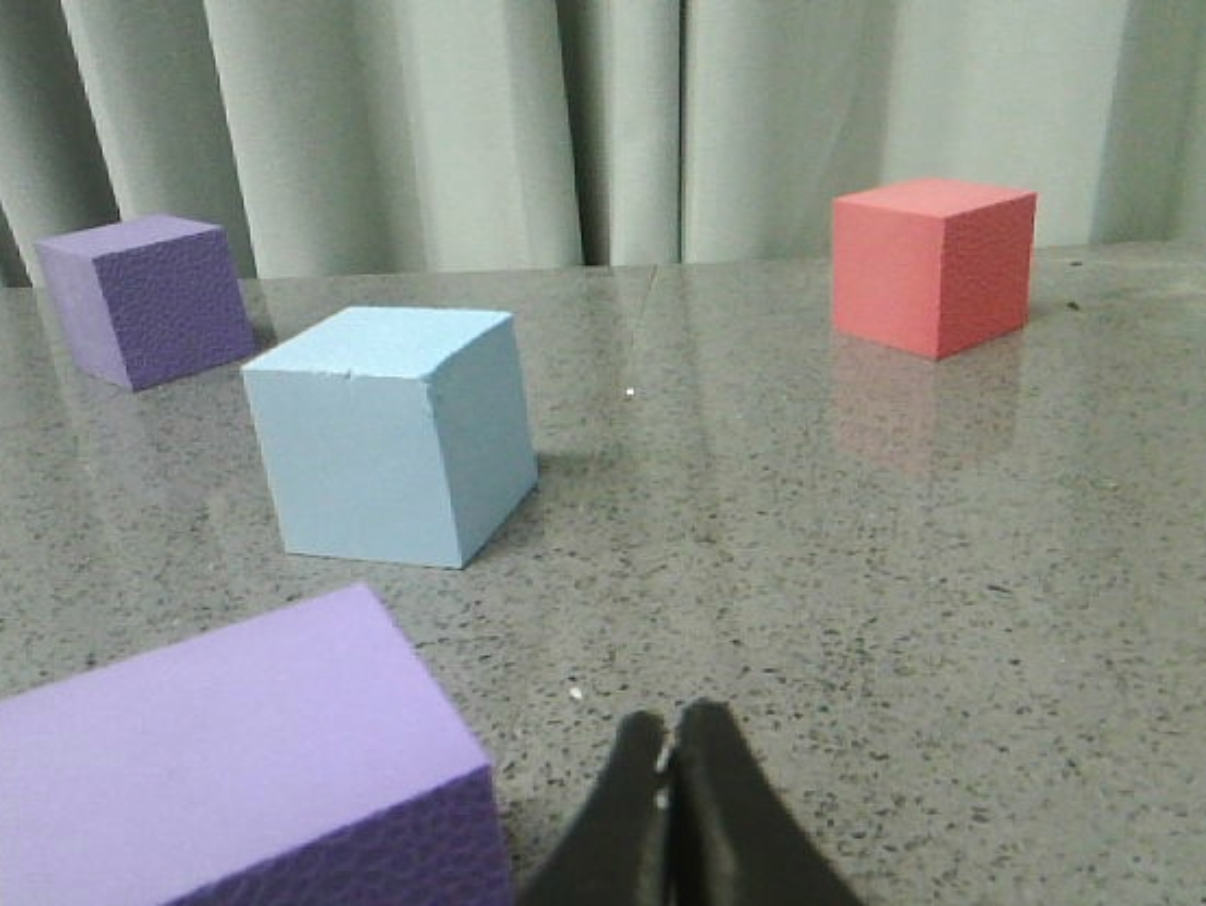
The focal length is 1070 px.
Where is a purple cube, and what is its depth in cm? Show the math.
Location: (146, 295)
Edge pixels: (62, 322), (234, 274)
Size in pixels = sqrt((234 - 62)**2 + (322 - 274)**2) = 179 px
Actual size ~ 7.8 cm
Distance = focal length * actual size / size in pixels = 1070 * 7.8 / 179 = 46.6 cm
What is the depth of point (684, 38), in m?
0.58
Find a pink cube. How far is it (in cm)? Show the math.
Location: (930, 251)
Edge pixels: (834, 260), (1027, 275)
Size in pixels = sqrt((1027 - 834)**2 + (275 - 260)**2) = 194 px
Actual size ~ 8.2 cm
Distance = focal length * actual size / size in pixels = 1070 * 8.2 / 194 = 45.2 cm
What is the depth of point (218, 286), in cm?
49.0
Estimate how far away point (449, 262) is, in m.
0.65
